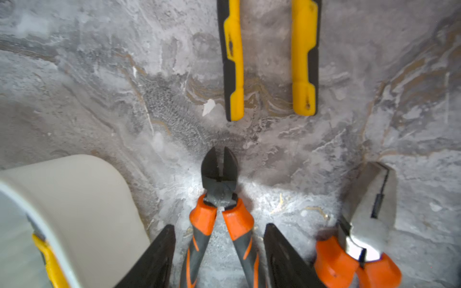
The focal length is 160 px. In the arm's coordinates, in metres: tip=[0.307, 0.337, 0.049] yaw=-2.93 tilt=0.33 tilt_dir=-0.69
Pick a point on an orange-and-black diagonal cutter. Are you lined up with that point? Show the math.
Orange-and-black diagonal cutter: at (220, 196)
Where the gripper would land: (228, 215)
Error right in the picture ≈ -0.007 m
Error up in the picture ≈ 0.011 m
Picture right, in the arm's axes = (cos(yaw), sin(yaw)) = (cos(-2.93), sin(-2.93)) = (-0.978, -0.210)
Picture up, in the arm's axes = (-sin(yaw), cos(yaw)) = (0.210, -0.978)
Move = error right × picture right + error up × picture up = -0.007 × (-0.978, -0.210) + 0.011 × (0.210, -0.978) = (0.009, -0.009) m
Target = tip + move = (0.307, 0.337) + (0.009, -0.009) = (0.316, 0.328) m
Length of the move = √(0.009² + (-0.009)²) = 0.013 m
Lined up (within 0.02 m)? 0.013 < 0.02, so yes
